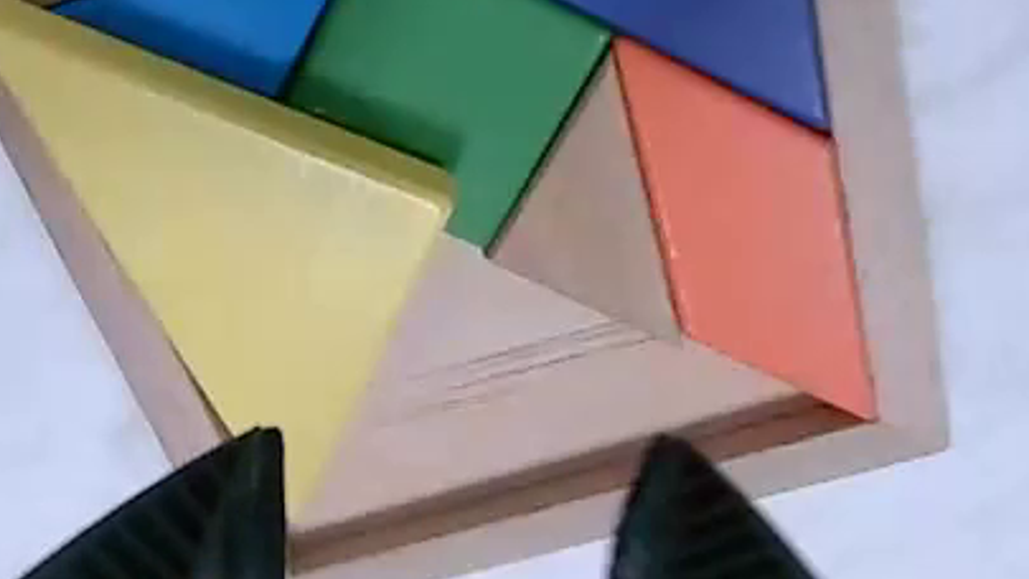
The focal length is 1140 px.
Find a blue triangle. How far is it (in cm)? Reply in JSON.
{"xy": [232, 11], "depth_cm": 15.7}
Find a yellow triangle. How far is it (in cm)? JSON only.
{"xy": [270, 232], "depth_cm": 17.1}
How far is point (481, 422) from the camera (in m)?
0.190
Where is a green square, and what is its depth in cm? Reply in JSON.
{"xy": [440, 59], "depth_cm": 15.8}
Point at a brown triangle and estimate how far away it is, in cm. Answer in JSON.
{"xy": [583, 237], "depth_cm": 16.8}
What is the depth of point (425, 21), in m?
0.156
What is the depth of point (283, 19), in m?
0.157
